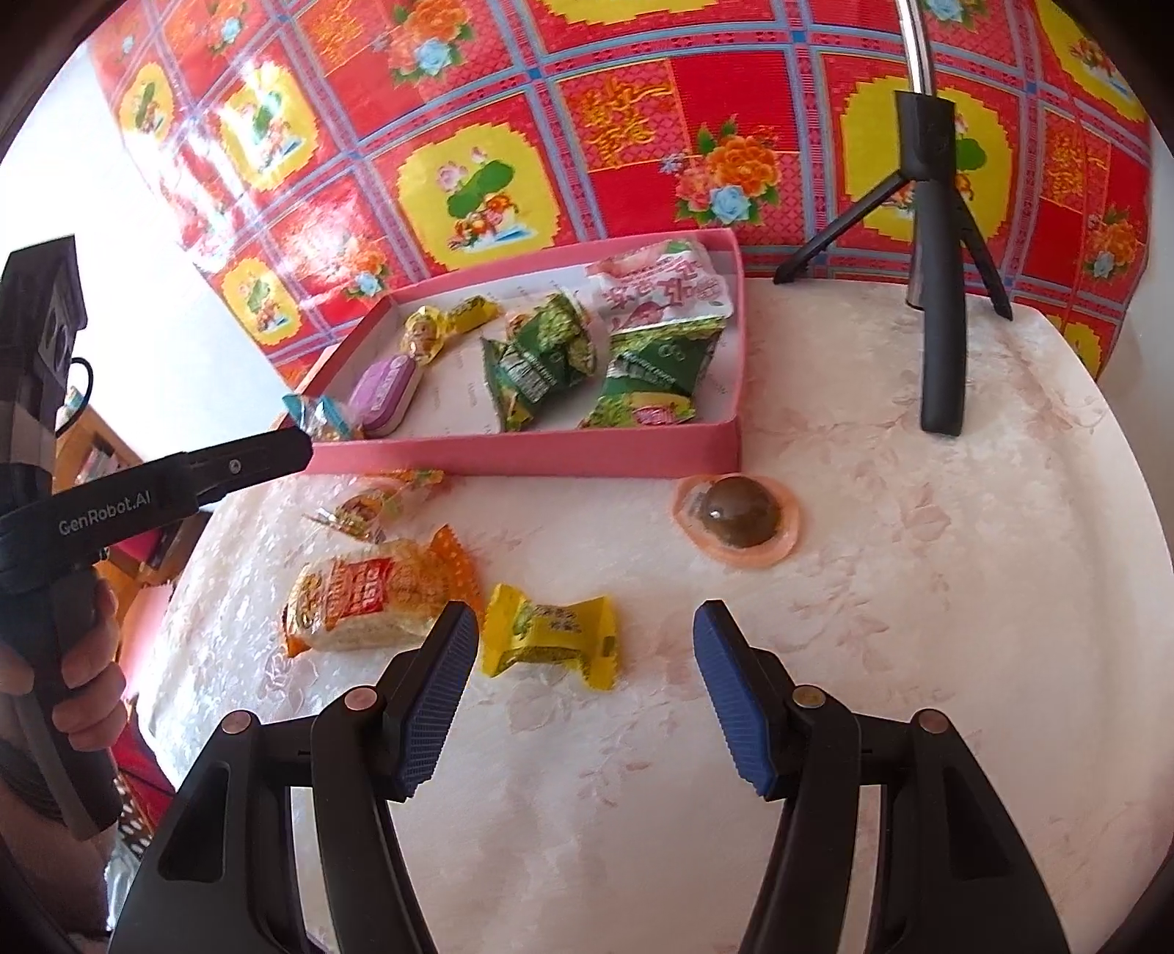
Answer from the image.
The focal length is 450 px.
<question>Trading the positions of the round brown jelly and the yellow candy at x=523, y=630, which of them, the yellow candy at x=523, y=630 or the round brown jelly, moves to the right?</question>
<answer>The yellow candy.</answer>
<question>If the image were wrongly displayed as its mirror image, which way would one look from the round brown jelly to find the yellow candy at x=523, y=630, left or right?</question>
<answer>Right.</answer>
